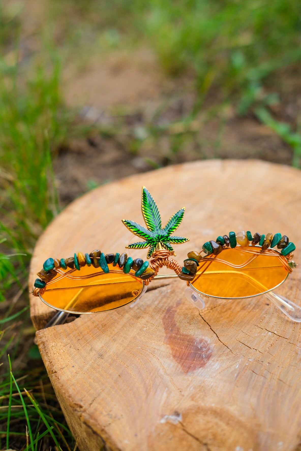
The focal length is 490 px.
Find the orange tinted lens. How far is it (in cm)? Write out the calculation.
Position in the image: (92, 289)
Endpoints: (43, 293), (142, 286)
Size in the image = √((142 − 43)² + (293 − 286)²) = 99 px
Actual size ≈ 5.3 cm
Distance from the camera = focal length × actual size / size in the image = 490 × 5.3 / 99 = 26.2 cm
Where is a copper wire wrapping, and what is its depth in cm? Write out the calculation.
Position in the image: (162, 262)
Endpoints: (144, 280), (174, 258)
Size in the image = √((174 − 144)² + (280 − 258)²) = 37 px
Actual size ≈ 2.0 cm
Distance from the camera = focal length × actual size / size in the image = 490 × 2.0 / 37 = 26.5 cm
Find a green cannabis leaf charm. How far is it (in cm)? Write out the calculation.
Position in the image: (154, 227)
Endpoints: (142, 189), (174, 255)
Size in the image = √((174 − 142)² + (255 − 189)²) = 73 px
Actual size ≈ 4.0 cm
Distance from the camera = focal length × actual size / size in the image = 490 × 4.0 / 73 = 26.8 cm
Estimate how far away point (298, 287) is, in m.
0.275
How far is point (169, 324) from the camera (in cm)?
25.6
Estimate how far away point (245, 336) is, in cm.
25.1
